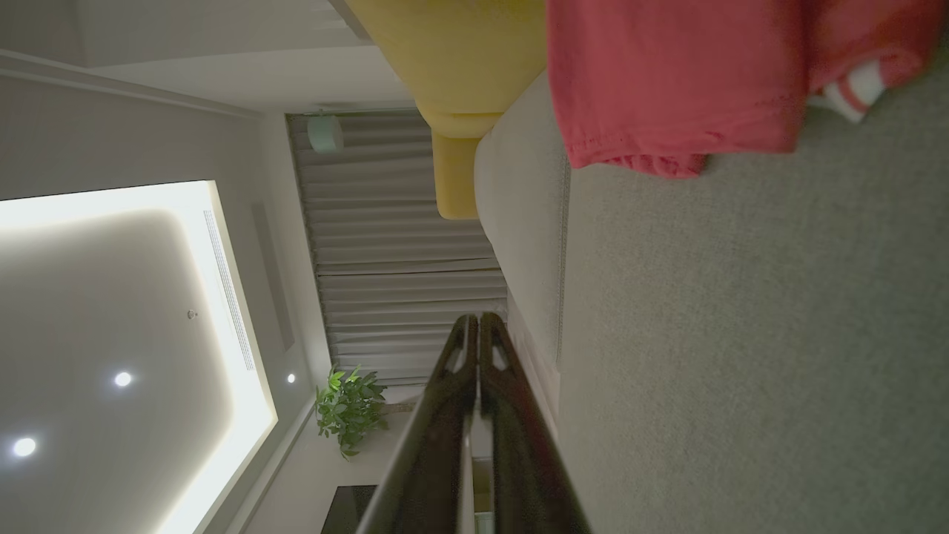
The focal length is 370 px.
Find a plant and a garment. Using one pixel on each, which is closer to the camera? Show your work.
Plant: pixel (351, 401), depth ≈ 340.9 cm
Garment: pixel (686, 76), depth ≈ 13.4 cm
Comparison: 13.4 < 340.9
Closer to the camera: garment
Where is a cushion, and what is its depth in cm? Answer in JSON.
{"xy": [522, 171], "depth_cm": 71.2}
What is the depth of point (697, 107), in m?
0.135
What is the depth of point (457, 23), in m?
0.508
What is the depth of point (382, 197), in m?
3.618
